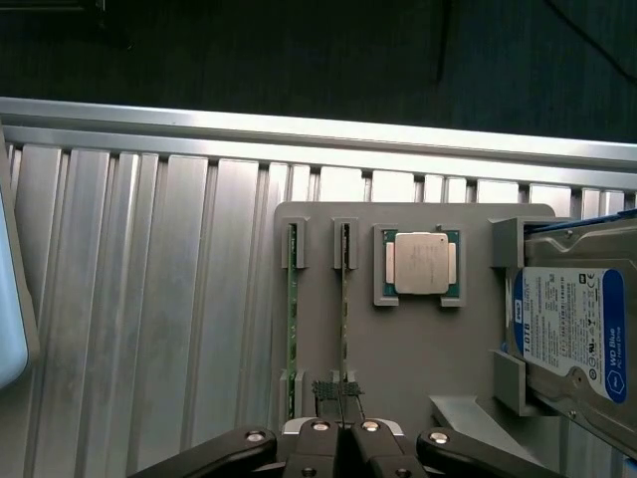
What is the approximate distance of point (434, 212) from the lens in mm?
291

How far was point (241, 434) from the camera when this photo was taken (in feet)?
0.332

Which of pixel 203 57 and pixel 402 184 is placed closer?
pixel 402 184

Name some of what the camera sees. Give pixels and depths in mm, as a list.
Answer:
- grey fixture plate (418, 368): 284 mm
- hard drive (569, 335): 205 mm
- square processor (423, 262): 275 mm
- ram (343, 298): 280 mm

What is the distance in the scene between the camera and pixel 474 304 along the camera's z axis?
0.939ft

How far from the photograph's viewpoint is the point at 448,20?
3.860ft

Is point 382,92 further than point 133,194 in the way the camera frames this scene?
Yes

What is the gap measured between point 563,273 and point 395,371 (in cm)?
13.2

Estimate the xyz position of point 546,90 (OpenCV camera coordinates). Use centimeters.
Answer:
(70.2, -47.0, 118.8)

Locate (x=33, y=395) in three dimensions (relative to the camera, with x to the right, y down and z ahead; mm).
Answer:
(-217, 116, 295)

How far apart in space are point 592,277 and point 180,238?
0.864 feet

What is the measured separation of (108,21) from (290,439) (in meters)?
1.373

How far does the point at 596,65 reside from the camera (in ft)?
3.927

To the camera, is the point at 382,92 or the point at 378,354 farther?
the point at 382,92

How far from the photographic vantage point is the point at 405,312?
28.6 centimetres

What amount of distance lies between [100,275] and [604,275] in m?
0.323

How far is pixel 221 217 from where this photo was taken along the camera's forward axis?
0.300 metres

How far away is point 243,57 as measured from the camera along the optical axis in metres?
1.196
